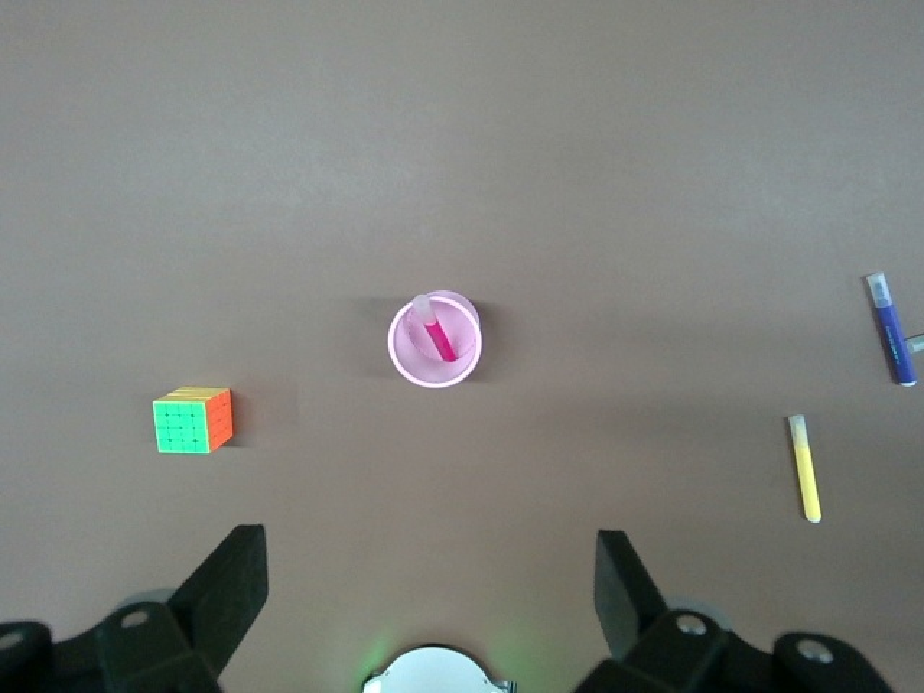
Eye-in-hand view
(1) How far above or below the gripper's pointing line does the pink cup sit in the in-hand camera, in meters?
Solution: up 0.019 metres
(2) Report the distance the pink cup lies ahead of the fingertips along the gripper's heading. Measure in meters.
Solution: 0.436 metres
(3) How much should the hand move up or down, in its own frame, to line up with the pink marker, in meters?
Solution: up 0.077 metres
